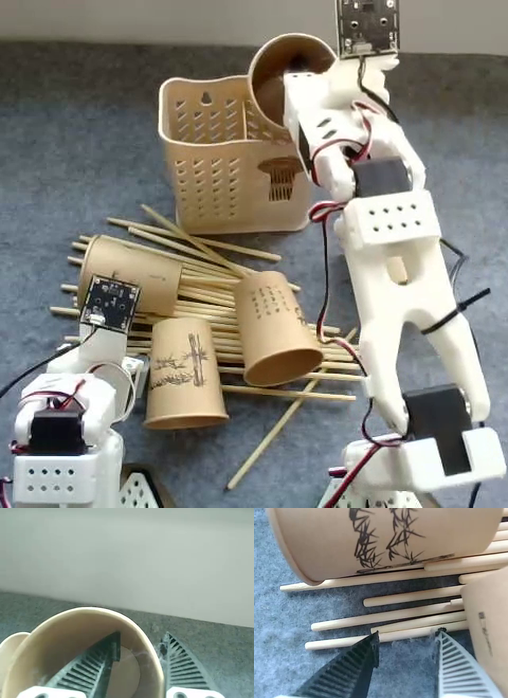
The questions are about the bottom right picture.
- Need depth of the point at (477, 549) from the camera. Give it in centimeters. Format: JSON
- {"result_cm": 10.1}
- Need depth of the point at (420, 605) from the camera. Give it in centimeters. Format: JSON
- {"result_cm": 13.8}
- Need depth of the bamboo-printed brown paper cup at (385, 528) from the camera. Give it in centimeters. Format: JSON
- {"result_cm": 8.6}
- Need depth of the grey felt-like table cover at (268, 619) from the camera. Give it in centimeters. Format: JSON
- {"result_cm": 15.8}
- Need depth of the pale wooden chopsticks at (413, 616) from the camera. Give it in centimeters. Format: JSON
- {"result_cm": 13.5}
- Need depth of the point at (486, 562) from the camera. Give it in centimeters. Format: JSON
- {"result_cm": 12.5}
